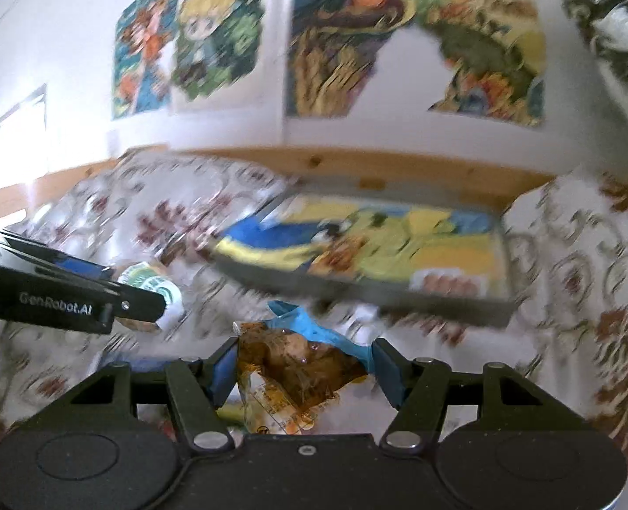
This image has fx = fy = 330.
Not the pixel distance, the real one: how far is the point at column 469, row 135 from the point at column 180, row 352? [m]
approx. 0.608 meters
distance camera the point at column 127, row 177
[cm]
approx. 47.8 centimeters
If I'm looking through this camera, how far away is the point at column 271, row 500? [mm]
approx. 40 millimeters
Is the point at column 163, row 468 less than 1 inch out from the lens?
no
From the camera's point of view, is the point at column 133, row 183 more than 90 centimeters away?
no
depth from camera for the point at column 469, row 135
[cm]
approx. 55.7 centimeters
